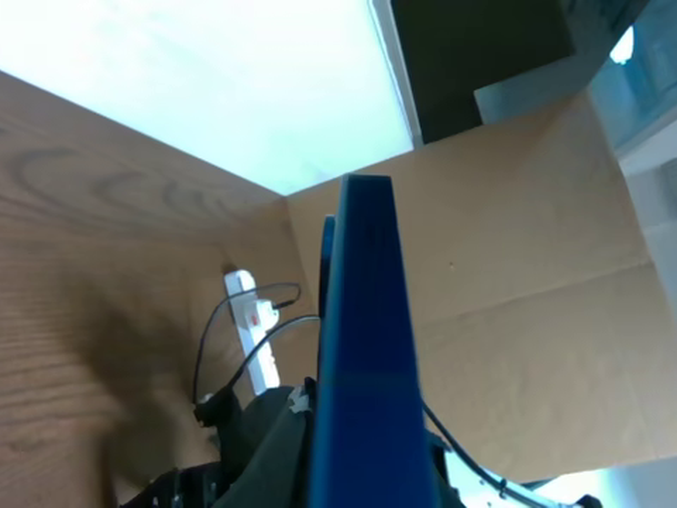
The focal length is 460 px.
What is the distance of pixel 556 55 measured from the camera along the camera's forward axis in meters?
1.08

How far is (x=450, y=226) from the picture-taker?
1.08 metres

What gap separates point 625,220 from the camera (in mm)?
983

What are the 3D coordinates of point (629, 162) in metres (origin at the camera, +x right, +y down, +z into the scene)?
(1.866, -0.583, 2.876)

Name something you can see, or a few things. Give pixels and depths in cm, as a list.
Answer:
- phone (366, 325): 7.6 cm
- brown cardboard box (528, 284): 103.2 cm

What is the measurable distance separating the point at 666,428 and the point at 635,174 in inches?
110.47

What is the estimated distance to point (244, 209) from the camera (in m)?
0.94

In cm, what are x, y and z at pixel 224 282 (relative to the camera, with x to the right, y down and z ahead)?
(-18.7, 4.8, 76.3)

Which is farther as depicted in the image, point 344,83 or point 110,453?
point 344,83

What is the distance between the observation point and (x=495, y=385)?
3.422ft

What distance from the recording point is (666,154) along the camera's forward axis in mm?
2815

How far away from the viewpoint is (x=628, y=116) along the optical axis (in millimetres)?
2967

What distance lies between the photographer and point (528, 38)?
1029mm

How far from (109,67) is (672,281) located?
3694 millimetres

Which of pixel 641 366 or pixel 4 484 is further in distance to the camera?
pixel 641 366

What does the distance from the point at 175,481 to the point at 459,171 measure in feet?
2.94

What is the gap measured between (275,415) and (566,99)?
991 millimetres

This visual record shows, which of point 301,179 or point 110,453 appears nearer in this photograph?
point 110,453
